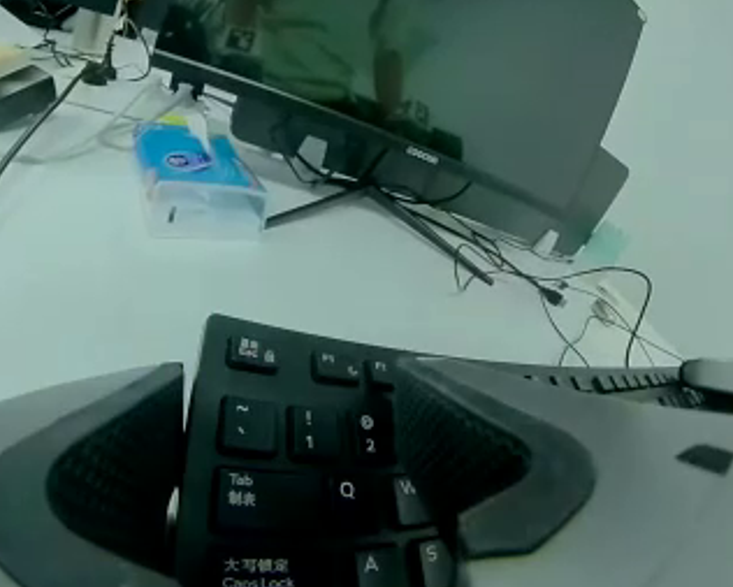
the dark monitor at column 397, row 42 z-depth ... 28.9 centimetres
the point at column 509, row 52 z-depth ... 33.8 centimetres
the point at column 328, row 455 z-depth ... 11.7 centimetres
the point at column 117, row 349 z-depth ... 16.5 centimetres
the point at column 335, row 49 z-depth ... 27.2 centimetres
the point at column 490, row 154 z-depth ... 41.2 centimetres
